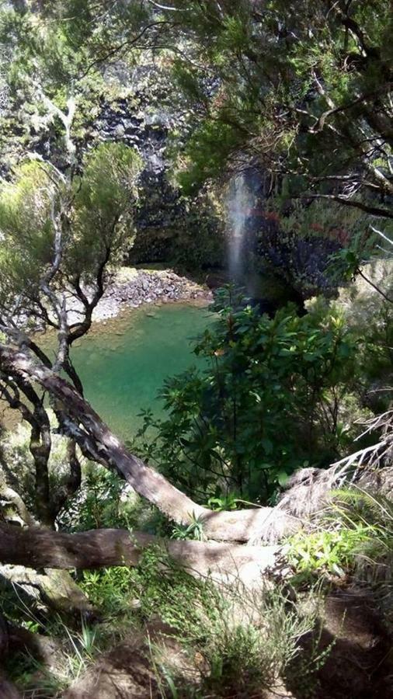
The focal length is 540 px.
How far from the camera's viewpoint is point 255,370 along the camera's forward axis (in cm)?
264

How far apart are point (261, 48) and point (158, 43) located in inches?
38.1

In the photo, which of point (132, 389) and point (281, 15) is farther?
point (132, 389)

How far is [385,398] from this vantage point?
3014mm

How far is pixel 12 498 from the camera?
3191mm

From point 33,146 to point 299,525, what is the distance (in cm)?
1168

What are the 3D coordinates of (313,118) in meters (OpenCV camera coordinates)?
(0.63, -1.25, 2.91)

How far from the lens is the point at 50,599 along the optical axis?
2252 millimetres

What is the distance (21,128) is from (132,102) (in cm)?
247

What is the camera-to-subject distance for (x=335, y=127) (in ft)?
9.26

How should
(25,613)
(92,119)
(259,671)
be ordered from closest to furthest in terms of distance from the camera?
(259,671)
(25,613)
(92,119)

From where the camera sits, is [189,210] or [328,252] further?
[189,210]

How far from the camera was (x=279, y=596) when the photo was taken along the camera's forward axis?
1.41 meters

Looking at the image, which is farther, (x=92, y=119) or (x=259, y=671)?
(x=92, y=119)

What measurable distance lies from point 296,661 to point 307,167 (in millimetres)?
2471

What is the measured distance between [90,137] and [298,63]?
10380 mm

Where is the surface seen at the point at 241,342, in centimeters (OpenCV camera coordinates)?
(23, -3, 274)

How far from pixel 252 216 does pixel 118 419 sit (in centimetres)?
659

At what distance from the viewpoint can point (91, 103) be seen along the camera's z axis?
1159 cm

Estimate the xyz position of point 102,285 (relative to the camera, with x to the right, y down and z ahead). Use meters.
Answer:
(-0.92, -0.62, 5.20)

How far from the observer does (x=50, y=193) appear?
469 cm

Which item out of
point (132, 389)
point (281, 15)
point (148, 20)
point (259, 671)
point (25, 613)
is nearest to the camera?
point (259, 671)

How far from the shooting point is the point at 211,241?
13203 millimetres
